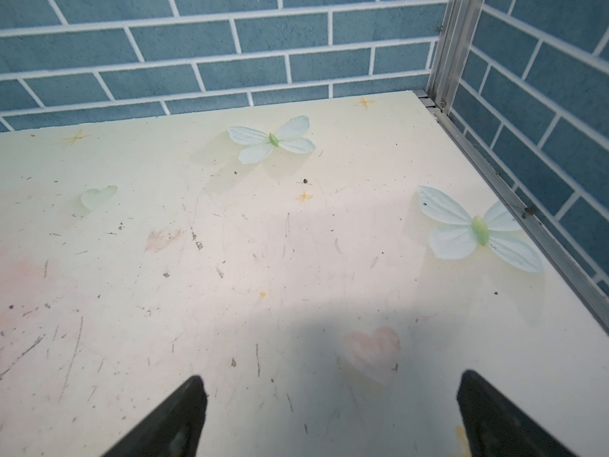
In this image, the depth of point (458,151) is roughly 28 centimeters.
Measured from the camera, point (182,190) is 28 centimeters away.
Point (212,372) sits 16 centimeters from the camera.
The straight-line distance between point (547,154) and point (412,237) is 19 centimeters.
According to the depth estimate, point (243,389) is 15 centimeters from the camera.
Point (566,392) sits 13 centimeters from the camera.
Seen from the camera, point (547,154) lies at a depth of 25 centimeters.
